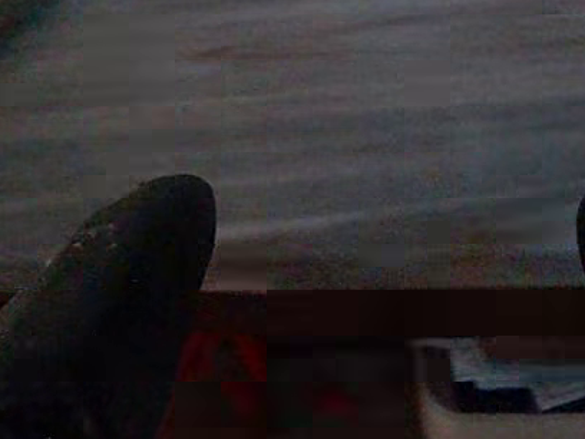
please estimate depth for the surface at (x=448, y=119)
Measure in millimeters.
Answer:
174
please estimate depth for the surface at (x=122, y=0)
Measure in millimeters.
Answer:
275
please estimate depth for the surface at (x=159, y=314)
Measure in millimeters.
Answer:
81
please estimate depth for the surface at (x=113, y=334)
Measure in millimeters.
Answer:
69
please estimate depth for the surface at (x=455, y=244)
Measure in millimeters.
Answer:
141
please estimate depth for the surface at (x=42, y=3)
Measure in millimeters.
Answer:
276
